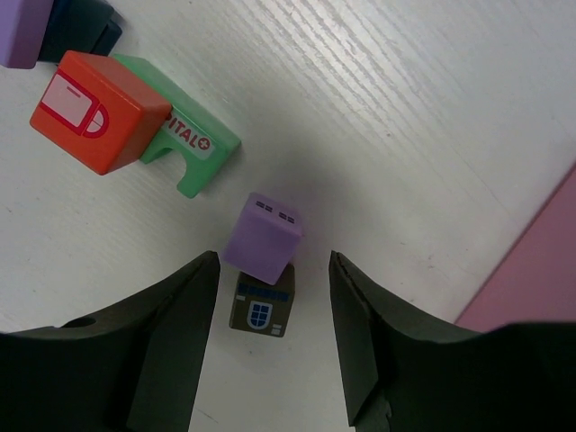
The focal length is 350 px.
1. I need the purple block at pixel (22, 17) at the purple cube at pixel (266, 234). Do I move it left or right in the picture?
Right.
2. Which vertical direction in the frame gets the purple cube at pixel (266, 234) over to the purple block at pixel (22, 17)?
Up.
3. The purple cube at pixel (266, 234) stays put while the purple block at pixel (22, 17) is moved to it. Is that move closer to the camera or farther from the camera?
Farther.
